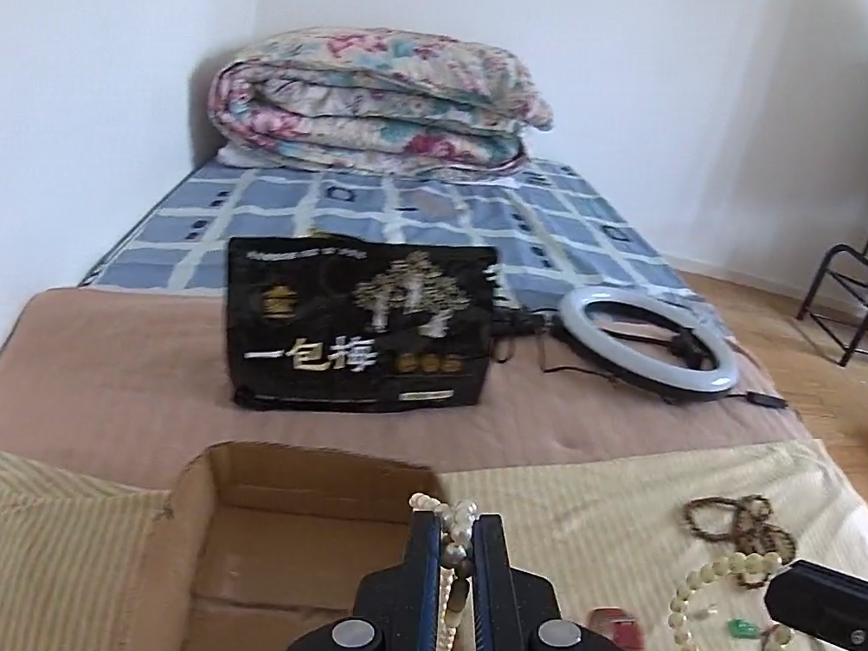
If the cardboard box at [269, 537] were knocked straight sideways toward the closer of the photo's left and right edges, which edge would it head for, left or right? left
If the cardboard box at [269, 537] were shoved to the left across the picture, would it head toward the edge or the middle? the edge
